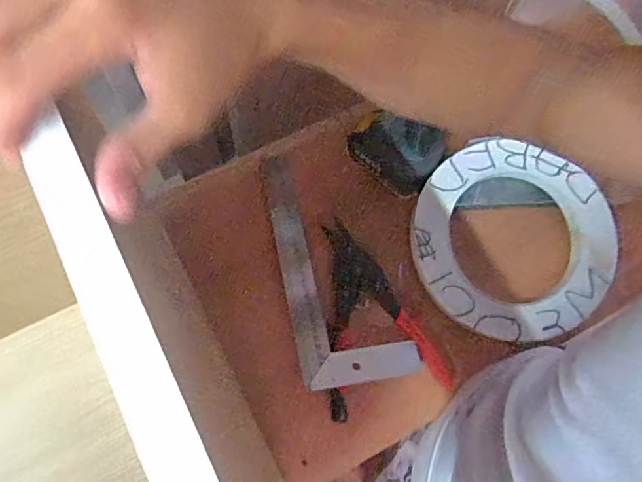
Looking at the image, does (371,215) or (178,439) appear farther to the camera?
(371,215)

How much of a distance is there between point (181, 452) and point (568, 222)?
588 mm

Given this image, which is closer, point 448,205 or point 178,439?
point 178,439

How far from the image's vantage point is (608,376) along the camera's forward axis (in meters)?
0.28

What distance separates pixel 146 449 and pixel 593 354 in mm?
261

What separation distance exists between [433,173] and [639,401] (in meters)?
0.42

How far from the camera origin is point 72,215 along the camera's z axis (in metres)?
0.21

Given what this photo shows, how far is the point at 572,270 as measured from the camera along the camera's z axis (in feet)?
2.06

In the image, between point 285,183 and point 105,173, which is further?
point 285,183

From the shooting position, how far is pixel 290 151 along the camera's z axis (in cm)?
64.9

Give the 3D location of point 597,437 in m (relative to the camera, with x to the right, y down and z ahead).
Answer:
(0.145, 0.103, 0.272)

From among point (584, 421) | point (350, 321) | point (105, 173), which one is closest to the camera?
point (105, 173)

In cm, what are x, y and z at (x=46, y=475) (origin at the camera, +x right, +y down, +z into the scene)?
(-27.5, 23.5, 48.4)

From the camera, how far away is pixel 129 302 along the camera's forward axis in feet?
0.65

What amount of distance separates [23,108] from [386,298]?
472 mm

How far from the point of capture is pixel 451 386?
0.59 meters

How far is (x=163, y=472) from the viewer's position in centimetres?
18.0

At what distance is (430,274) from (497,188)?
6.15 inches

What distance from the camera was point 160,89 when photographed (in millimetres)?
217

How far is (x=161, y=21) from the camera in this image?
0.680ft

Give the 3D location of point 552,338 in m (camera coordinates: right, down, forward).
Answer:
(0.270, 0.114, 0.600)

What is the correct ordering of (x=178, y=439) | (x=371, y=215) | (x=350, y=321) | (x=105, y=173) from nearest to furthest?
(x=178, y=439) < (x=105, y=173) < (x=350, y=321) < (x=371, y=215)

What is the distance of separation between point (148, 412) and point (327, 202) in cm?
47.5
